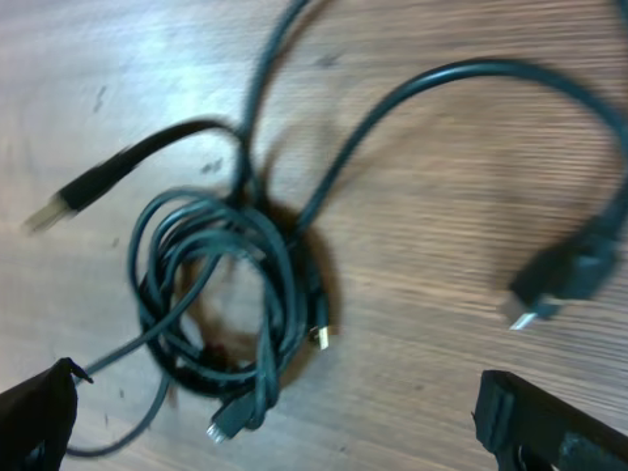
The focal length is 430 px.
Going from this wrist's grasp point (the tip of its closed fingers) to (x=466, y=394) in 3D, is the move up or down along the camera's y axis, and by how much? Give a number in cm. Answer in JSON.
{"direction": "down", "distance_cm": 4.0}

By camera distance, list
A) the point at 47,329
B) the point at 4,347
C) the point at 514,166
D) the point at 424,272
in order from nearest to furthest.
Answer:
the point at 514,166 → the point at 424,272 → the point at 47,329 → the point at 4,347

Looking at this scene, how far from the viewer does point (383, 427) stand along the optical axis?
0.223 meters

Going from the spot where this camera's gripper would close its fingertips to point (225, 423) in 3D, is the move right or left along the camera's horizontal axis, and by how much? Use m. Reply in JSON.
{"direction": "left", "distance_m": 0.038}

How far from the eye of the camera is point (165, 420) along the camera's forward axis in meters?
0.280

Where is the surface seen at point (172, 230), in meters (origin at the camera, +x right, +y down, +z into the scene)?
(-0.078, -0.003, 0.228)

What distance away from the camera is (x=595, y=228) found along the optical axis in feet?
0.565

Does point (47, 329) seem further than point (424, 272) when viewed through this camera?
Yes

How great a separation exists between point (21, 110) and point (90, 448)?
0.255 meters

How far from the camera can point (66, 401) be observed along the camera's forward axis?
0.087m

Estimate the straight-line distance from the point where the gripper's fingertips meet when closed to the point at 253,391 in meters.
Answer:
0.132

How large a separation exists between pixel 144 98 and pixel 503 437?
0.227m

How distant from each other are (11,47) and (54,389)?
0.272 meters

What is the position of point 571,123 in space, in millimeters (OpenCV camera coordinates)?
(97, -43, 167)

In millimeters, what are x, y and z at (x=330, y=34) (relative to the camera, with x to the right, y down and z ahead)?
(7, -90, 190)

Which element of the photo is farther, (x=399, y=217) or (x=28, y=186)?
(x=28, y=186)

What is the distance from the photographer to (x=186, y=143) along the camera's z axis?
22.7 centimetres

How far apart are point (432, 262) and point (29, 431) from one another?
0.537 feet

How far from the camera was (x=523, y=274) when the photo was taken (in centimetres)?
18.1

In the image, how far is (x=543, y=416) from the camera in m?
0.078

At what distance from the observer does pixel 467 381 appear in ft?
0.666

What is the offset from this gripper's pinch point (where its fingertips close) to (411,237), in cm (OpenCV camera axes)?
(5.1, -3.4, 10.3)

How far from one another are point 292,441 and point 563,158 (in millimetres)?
200

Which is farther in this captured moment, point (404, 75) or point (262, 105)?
point (262, 105)

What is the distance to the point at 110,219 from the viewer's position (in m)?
0.258

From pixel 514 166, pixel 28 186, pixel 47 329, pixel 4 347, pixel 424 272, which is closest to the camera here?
pixel 514 166

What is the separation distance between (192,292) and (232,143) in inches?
3.36
